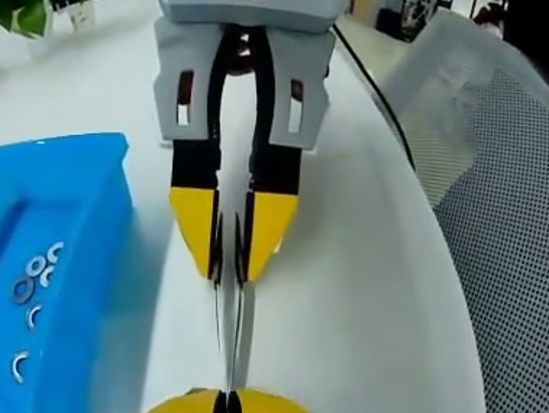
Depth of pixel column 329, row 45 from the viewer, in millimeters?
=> ~133 mm.
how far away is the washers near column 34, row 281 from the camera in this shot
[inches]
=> ~5.2 in.
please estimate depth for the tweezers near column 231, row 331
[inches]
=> ~5.5 in.
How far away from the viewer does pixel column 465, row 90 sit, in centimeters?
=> ~27.9 cm.
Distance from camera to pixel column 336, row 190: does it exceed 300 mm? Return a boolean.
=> False
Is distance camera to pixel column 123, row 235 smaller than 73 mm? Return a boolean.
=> False
